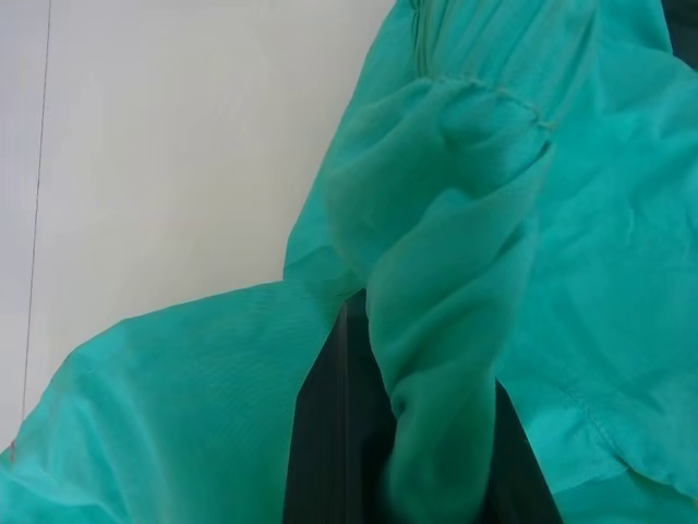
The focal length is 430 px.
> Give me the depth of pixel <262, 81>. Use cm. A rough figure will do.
About 27 centimetres.
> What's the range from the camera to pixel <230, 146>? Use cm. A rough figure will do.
Looks like 25 centimetres.
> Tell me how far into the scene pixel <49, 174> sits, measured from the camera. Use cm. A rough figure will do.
Depth: 27 centimetres.
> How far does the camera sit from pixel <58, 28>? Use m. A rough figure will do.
It's about 0.34 metres away.
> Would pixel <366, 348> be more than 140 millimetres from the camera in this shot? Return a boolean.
False
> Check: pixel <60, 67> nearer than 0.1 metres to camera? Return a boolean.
False
